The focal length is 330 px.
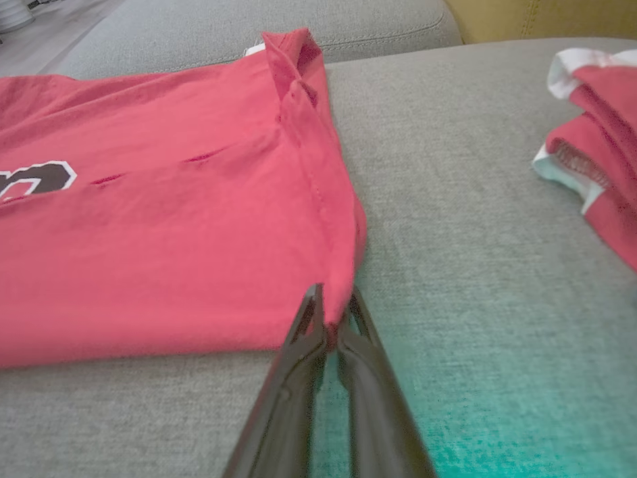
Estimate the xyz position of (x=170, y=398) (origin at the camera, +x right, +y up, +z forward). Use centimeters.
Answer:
(-4.1, -4.5, 9.0)

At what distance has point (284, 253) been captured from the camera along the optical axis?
115 mm

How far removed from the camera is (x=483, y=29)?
15.35 inches

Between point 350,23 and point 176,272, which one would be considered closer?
point 176,272

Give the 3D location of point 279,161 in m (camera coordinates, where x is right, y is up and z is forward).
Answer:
(-0.017, 0.033, 0.148)

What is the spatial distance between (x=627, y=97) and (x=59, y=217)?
212 millimetres

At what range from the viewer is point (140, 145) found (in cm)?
18.0

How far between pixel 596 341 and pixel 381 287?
61mm

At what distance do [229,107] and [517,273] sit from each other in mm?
169

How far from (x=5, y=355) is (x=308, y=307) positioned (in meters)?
0.10

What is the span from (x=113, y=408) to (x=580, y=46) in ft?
1.12

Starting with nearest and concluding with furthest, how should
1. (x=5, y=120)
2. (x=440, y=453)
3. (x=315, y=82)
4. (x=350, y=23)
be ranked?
(x=440, y=453) < (x=315, y=82) < (x=5, y=120) < (x=350, y=23)

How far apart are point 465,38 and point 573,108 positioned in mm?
329

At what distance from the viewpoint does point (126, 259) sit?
12.1 centimetres

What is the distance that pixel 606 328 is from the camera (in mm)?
88

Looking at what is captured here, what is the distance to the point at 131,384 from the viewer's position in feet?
0.31

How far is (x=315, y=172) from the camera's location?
0.437 ft

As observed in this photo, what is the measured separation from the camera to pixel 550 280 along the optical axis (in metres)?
0.10

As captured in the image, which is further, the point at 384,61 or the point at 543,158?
the point at 384,61

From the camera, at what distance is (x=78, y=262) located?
0.12m

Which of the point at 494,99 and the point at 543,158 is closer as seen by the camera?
the point at 543,158

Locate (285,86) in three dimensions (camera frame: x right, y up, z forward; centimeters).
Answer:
(-1.8, 8.2, 18.7)

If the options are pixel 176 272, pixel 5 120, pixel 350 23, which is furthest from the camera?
pixel 350 23
